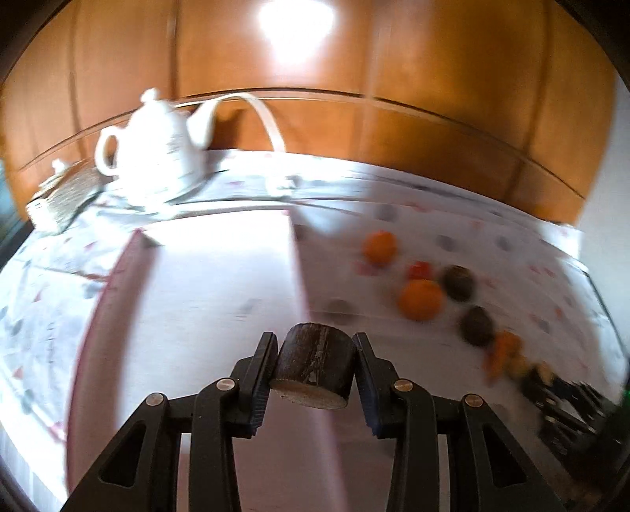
Prompt: Compare the depth of the white teapot at <152, 160> and the dark brown cut chunk at <315, 368>. Which is farther?
Response: That would be the white teapot.

Prompt: What is the direct line distance between the dark brown cut chunk at <315, 368> and the white teapot at <152, 160>?
Response: It comes to 35.9 centimeters.

Prompt: How far away from the viewer does the spot at <306, 442> sit?
Response: Close to 13.0 centimeters.

Prompt: What distance separates the spot at <421, 298> from the camera?
Response: Its depth is about 20.2 centimeters.

Prompt: Which of the spot at <282, 104> and the spot at <247, 471> is at the front, depth-wise?
Response: The spot at <247, 471> is closest.

